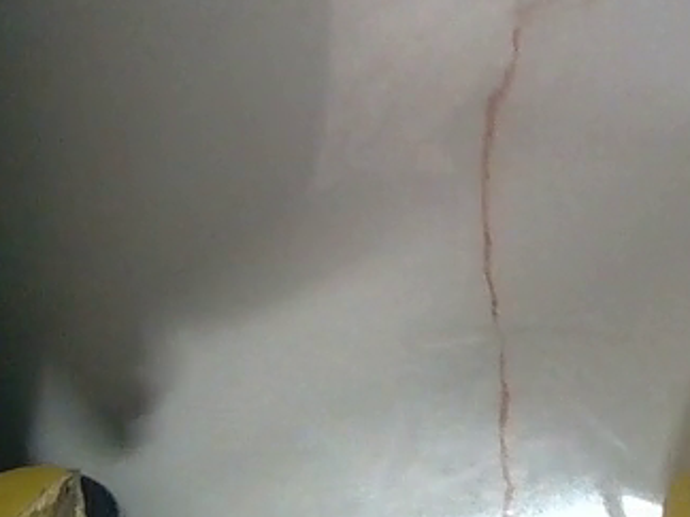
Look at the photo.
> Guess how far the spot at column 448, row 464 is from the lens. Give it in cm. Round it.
Looking through the camera, the spot at column 448, row 464 is about 11 cm away.
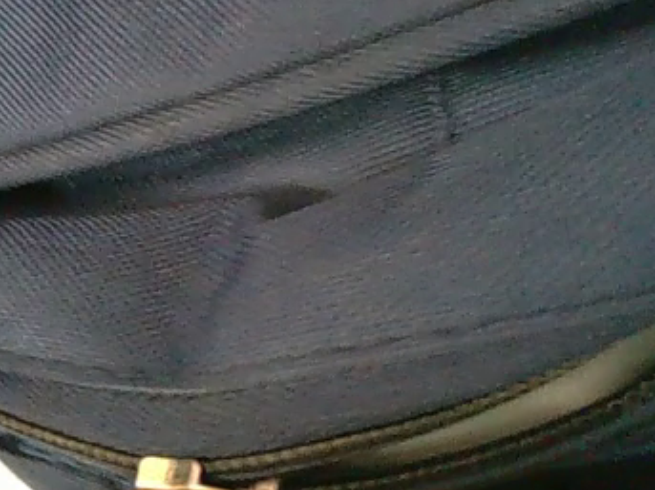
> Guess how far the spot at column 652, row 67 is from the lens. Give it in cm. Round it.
Looking through the camera, the spot at column 652, row 67 is about 6 cm away.
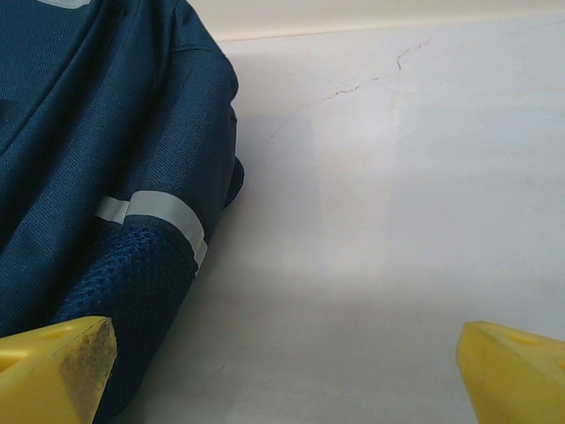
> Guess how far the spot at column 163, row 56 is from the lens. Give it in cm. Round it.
Looking through the camera, the spot at column 163, row 56 is about 17 cm away.
